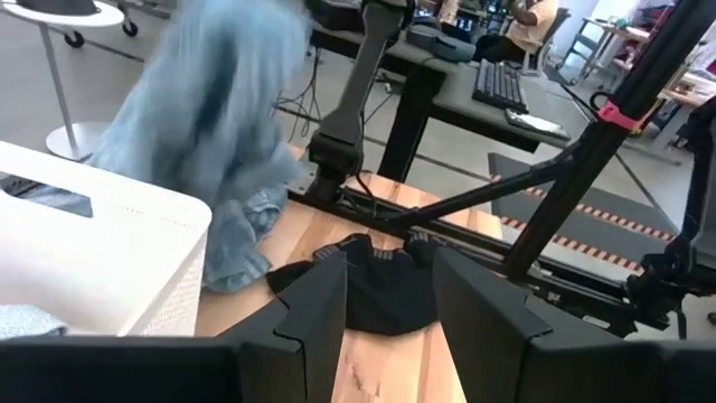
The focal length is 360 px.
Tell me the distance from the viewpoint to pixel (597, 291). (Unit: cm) 65.0
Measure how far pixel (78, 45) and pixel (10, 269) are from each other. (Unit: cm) 326.2
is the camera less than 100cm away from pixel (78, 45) No.
